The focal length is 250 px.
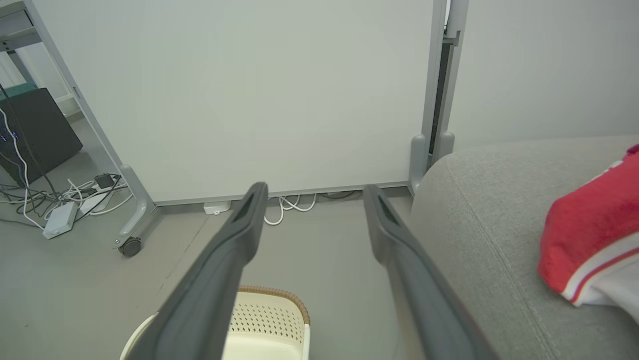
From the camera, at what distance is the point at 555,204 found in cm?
21.1

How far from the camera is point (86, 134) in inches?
82.21

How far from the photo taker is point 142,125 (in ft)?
2.380

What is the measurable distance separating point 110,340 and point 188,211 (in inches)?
18.40

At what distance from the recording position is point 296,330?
18.87 inches

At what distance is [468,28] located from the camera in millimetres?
553

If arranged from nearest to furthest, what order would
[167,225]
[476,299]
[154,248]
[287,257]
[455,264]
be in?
[476,299], [455,264], [287,257], [154,248], [167,225]

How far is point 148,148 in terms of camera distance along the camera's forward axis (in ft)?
2.523

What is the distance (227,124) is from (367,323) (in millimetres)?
633

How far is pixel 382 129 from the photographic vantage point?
2.316ft

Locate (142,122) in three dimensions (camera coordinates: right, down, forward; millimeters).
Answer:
(-522, -167, 720)

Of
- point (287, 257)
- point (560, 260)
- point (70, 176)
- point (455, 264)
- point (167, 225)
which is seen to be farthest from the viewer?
point (70, 176)

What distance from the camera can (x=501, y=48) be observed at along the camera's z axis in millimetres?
570

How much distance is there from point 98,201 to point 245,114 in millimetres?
921

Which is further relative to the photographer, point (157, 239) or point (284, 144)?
point (157, 239)

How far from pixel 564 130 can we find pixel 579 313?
0.749 metres

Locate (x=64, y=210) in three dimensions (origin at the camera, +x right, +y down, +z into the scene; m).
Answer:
(-1.113, 0.142, 1.028)

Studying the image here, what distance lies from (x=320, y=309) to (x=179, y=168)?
62.4 centimetres

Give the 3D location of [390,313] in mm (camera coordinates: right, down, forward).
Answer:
(167, 305, 544)

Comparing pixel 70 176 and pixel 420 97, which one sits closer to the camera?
pixel 420 97

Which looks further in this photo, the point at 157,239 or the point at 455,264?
the point at 157,239

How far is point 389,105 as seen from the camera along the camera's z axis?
0.664 m

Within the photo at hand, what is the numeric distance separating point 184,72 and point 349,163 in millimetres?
524
